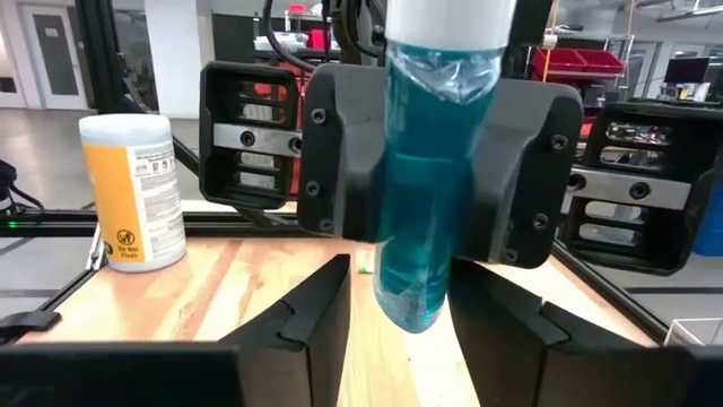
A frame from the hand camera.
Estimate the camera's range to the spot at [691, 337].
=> 12.9 in.
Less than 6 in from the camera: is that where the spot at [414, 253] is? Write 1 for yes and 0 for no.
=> 1
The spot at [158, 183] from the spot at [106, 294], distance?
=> 6.3 in.
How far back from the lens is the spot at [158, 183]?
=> 19.9 in.
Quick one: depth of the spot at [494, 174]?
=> 3.5 in.
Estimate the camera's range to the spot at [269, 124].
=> 5.8 in.
